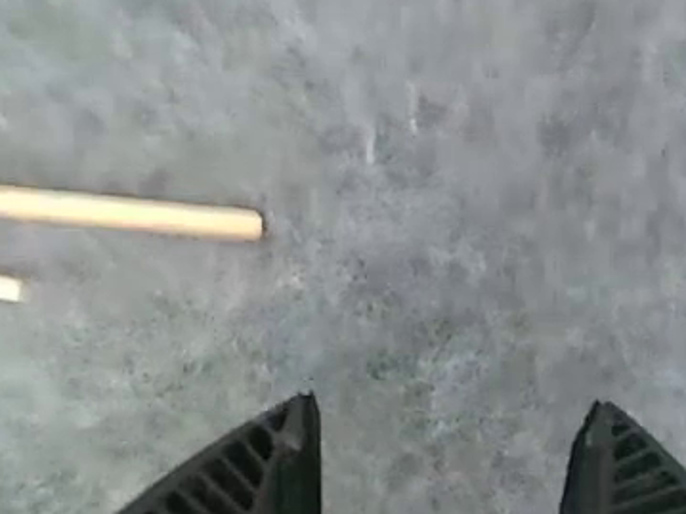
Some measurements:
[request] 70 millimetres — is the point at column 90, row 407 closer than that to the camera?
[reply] Nope.
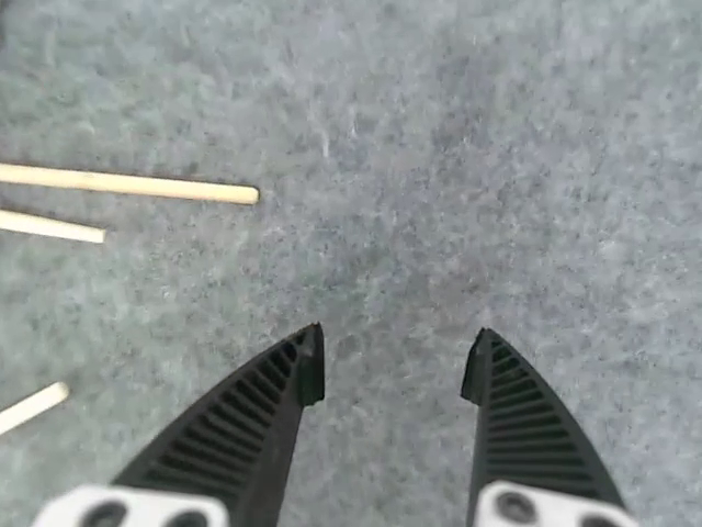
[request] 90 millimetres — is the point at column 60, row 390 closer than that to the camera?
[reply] Nope.
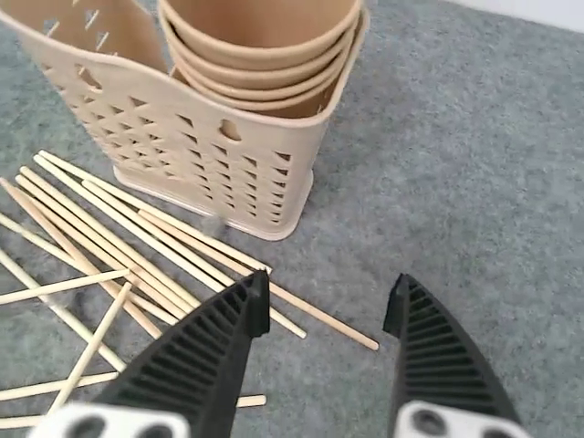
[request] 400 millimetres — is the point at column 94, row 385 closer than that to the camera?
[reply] Yep.
